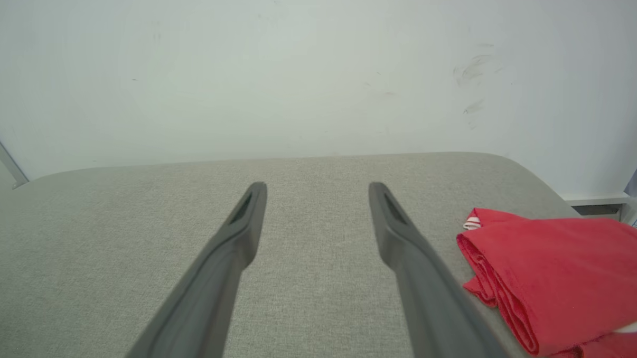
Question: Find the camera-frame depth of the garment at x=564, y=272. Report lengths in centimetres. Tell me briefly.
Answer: Looks like 22.0 cm.

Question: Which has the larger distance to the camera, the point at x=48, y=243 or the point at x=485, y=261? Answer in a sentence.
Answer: That would be the point at x=48, y=243.

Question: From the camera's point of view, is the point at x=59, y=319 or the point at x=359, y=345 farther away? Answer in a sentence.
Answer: The point at x=59, y=319 is further away.

